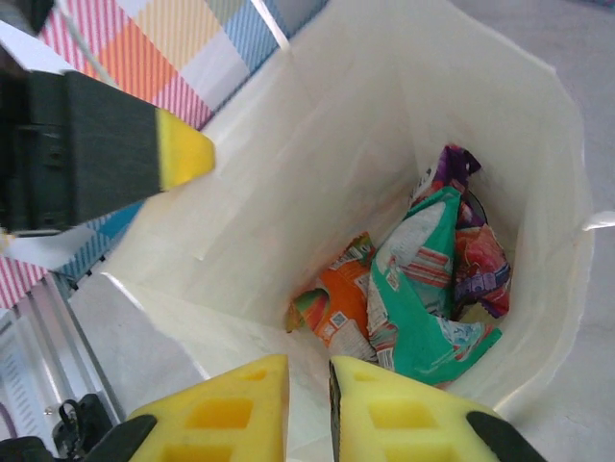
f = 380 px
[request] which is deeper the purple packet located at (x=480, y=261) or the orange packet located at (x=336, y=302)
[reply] I think the orange packet.
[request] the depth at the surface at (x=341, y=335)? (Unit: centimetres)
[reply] About 32.1 centimetres from the camera.
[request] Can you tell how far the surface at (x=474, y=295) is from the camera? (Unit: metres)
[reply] Roughly 0.263 metres from the viewpoint.
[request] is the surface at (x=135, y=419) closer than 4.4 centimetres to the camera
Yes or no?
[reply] No.
